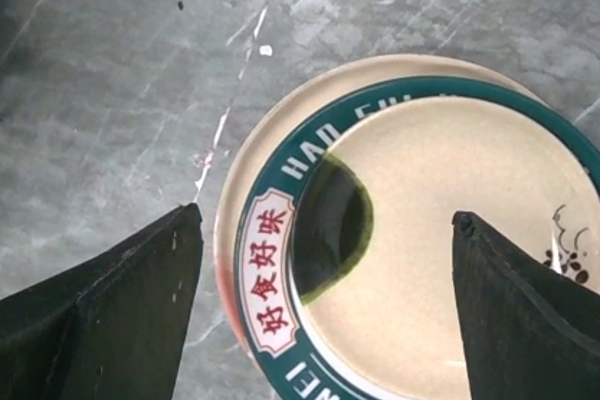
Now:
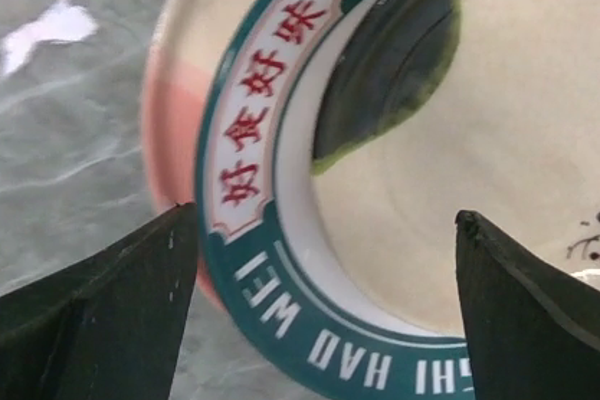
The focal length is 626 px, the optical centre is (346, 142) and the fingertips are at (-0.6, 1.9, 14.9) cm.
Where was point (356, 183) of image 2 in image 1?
[341, 305]
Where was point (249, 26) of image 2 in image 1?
[241, 231]
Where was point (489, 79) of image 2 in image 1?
[404, 220]
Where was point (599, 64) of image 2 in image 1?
[476, 188]
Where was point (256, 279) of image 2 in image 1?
[302, 380]
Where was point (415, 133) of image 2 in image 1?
[370, 265]
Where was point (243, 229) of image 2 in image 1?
[284, 347]
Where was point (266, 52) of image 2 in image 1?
[259, 242]
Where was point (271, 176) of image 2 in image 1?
[293, 313]
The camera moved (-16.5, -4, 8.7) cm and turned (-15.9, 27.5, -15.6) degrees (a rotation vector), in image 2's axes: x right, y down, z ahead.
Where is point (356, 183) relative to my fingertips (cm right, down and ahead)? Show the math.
Same point in image 1: (341, 305)
Lens distortion: small
Corrected for the turn = (341, 305) rotated by (15.9, -27.5, 15.6) degrees = (-5, 84)
Shift in x = -5 - 356 = -361 px
Pixels from centre = -5 - 346 = -351 px
Depth = (focal length · move right - pixels from centre · move ahead) / shift = (626 · (-16.5) - (-351) · 8.7) / (-361) = (-10329 - (-3053.7)) / (-361) = -7275.3 / (-361) = 20.2 cm
Right of the camera = (x - centre x) · depth / focal length = (356 - 346) · 20.2 / 626 = 0.3 cm
Down from the camera = (y - centre y) · depth / focal length = (183 - 142) · 20.2 / 626 = 1.3 cm
From the fingertips = (right, down, depth) - fingertips = (0.3, 1.3, 20.2) - (-0.6, 1.9, 14.9) = (0.9, -0.6, 5.3) cm
Would closing now pinch that exact spot? no
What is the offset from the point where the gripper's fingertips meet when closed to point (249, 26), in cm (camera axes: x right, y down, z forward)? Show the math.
Same point in image 1: (241, 231)
Lens distortion: small
Corrected for the turn = (241, 231) rotated by (15.9, -27.5, 15.6) degrees = (-126, -34)
Shift in x = -126 - 249 = -375 px
Pixels from centre = -126 - 346 = -472 px
Depth = (focal length · move right - pixels from centre · move ahead) / shift = (626 · (-16.5) - (-472) · 8.7) / (-375) = (-10329 - (-4106.4)) / (-375) = -6222.6 / (-375) = 16.6 cm
Right of the camera = (x - centre x) · depth / focal length = (249 - 346) · 16.6 / 626 = -2.6 cm
Down from the camera = (y - centre y) · depth / focal length = (26 - 142) · 16.6 / 626 = -3.1 cm
From the fingertips = (right, down, depth) - fingertips = (-2.6, -3.1, 16.6) - (-0.6, 1.9, 14.9) = (-2.0, -5.0, 1.7) cm
Would closing now pinch that exact spot? no
